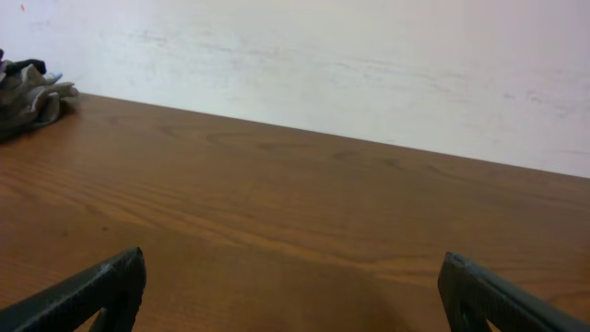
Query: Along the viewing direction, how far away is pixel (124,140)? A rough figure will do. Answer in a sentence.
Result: From the lens, pixel (124,140) is about 51 centimetres away.
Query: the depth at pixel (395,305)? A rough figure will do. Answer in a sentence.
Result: The depth of pixel (395,305) is 28 centimetres.
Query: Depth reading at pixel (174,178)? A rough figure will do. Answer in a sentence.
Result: The camera sees pixel (174,178) at a depth of 43 centimetres.
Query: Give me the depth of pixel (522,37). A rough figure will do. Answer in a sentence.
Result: The range from the camera to pixel (522,37) is 47 centimetres.
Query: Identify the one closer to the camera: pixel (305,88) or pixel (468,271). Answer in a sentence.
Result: Between pixel (468,271) and pixel (305,88), the nearer to the camera turns out to be pixel (468,271).
